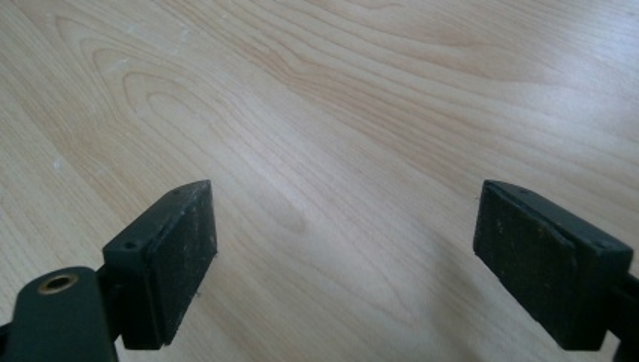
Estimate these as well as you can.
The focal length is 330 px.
> what is distance of the point at [507, 124] to the camera
0.137 meters.
> what is distance of the point at [409, 171] to the camera
0.129 meters.
> what is distance of the point at [269, 303] to the camera
0.108 meters.
> what is distance of the point at [611, 125] to the camera
0.134 meters.
